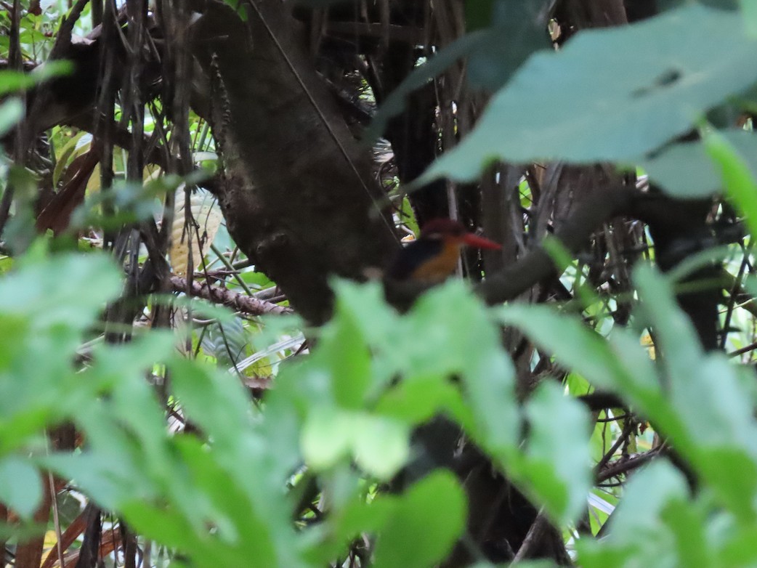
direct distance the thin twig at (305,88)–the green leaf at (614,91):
0.62 m
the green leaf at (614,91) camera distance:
0.85 m
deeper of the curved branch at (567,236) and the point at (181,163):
the point at (181,163)
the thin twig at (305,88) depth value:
1.43 m
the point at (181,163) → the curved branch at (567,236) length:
0.47 m
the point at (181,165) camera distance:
1.40 m
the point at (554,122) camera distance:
0.84 m
